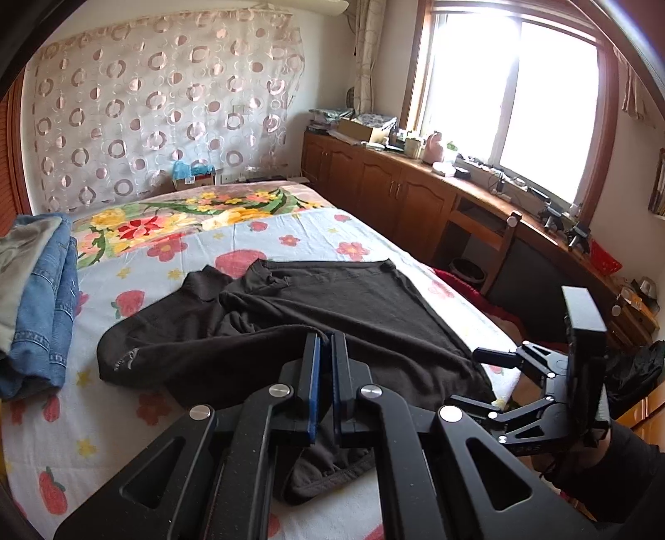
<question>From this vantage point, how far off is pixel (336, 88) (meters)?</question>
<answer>about 1.88 metres</answer>
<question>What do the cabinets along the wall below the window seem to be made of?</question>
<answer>They seem to be made of brown wood.</answer>
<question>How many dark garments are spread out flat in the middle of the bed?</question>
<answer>Just one.</answer>
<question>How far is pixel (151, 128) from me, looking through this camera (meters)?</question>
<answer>about 1.30 metres</answer>
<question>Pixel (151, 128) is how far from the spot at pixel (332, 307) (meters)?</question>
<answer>about 1.97 metres</answer>
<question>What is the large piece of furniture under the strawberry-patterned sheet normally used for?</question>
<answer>It is a bed, normally used for sleeping or resting.</answer>
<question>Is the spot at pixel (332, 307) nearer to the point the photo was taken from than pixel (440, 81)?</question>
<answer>yes</answer>
